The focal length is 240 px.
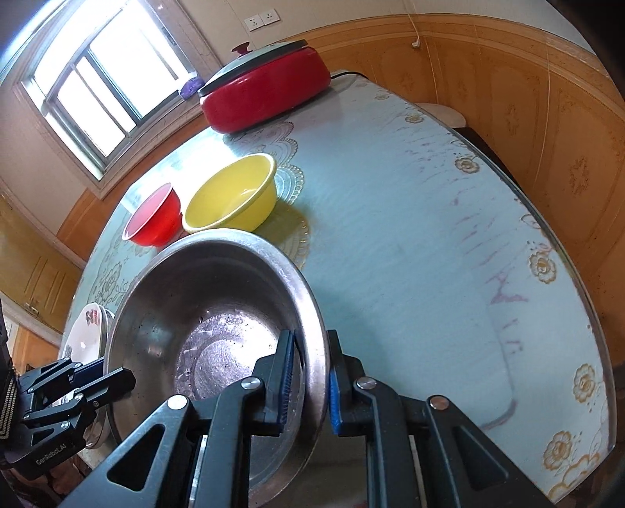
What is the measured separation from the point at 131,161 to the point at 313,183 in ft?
5.55

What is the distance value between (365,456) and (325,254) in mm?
147

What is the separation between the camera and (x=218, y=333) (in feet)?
0.55

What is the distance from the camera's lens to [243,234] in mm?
137

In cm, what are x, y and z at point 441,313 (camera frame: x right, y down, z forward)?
(8.3, 2.5, 13.1)

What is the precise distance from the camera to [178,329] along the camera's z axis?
172mm

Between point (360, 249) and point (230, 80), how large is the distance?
0.46 meters

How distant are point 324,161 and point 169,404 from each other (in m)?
0.28

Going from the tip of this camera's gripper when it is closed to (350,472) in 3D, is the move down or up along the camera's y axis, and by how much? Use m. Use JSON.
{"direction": "down", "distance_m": 0.077}

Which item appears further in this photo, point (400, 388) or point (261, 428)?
point (400, 388)

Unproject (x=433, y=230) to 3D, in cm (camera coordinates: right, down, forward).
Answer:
(9.5, -3.2, 16.2)

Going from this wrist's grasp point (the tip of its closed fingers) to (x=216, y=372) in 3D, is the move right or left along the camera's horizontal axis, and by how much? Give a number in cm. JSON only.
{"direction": "left", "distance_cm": 6.6}

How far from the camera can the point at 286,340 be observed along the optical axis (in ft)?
0.34

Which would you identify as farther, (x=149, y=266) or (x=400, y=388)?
(x=149, y=266)

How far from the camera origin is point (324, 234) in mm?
202

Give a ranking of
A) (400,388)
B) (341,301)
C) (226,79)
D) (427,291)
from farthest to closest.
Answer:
(226,79) → (341,301) → (427,291) → (400,388)

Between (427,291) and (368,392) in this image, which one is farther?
(427,291)

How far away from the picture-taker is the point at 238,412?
0.06 meters

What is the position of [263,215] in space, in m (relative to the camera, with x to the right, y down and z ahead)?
(-0.041, -0.054, 0.221)

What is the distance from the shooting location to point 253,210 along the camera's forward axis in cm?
20.3

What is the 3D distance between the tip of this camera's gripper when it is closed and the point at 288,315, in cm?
1.7

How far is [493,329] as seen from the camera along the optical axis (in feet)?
0.36

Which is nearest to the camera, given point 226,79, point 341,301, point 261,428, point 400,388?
point 261,428

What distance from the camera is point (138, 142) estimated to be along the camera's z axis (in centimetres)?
113.5

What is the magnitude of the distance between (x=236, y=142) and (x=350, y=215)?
0.38 m

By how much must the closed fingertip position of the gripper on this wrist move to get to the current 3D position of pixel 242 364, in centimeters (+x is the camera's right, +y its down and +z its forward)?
(-4.5, 2.6, 2.3)

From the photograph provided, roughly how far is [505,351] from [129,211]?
81.9cm
